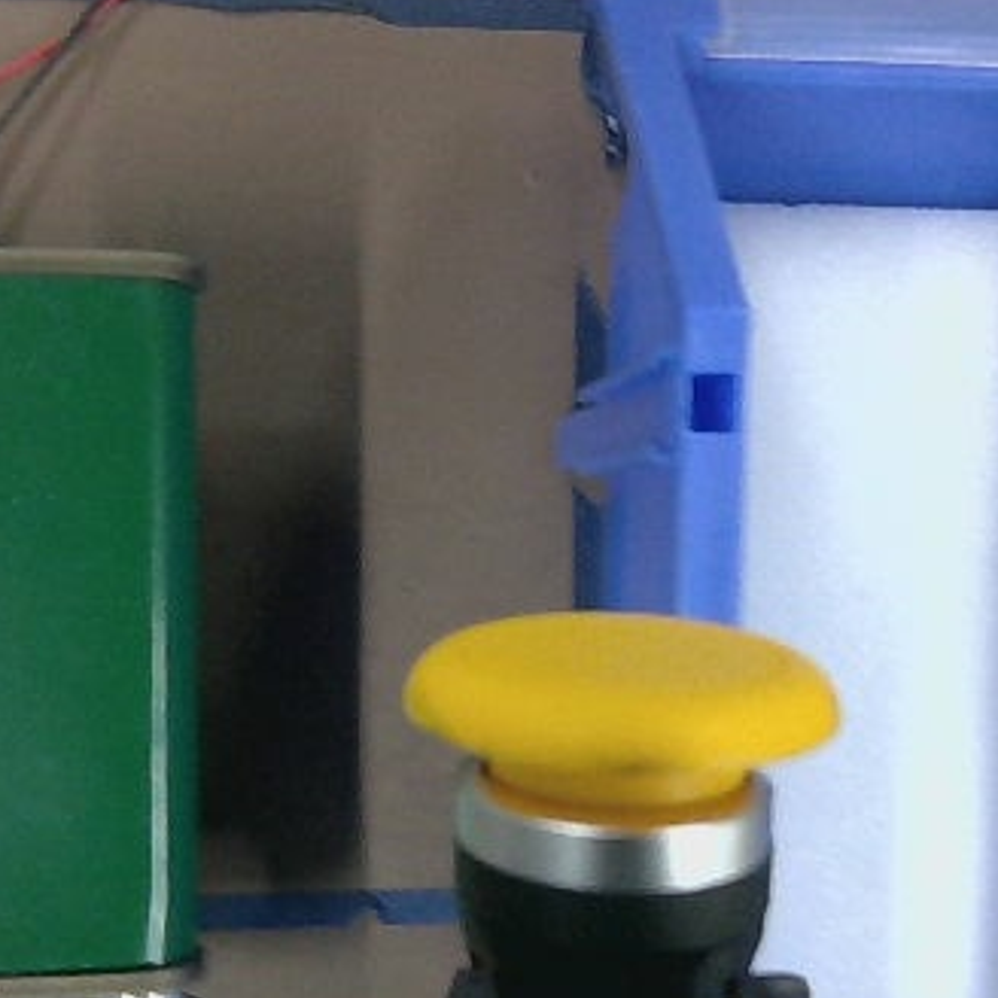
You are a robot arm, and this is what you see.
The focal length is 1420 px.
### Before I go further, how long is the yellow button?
~4.3 centimetres

